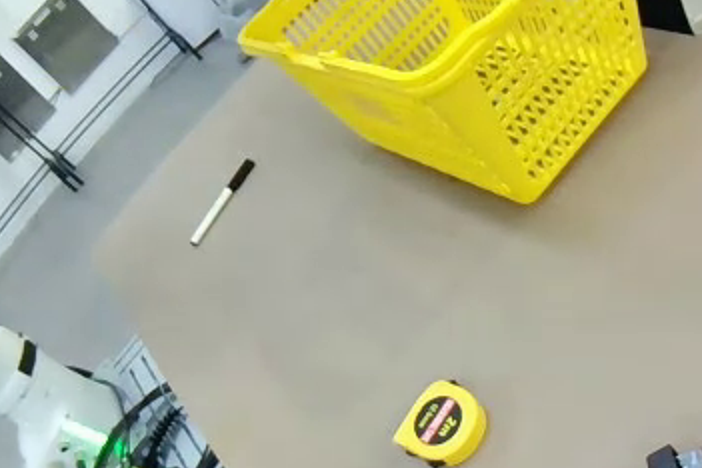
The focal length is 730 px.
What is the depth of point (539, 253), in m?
0.592
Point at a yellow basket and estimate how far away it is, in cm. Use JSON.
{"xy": [479, 47], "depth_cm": 47.0}
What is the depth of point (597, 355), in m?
0.512
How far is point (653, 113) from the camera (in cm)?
61.3
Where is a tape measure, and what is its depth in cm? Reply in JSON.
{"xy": [443, 429], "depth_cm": 51.7}
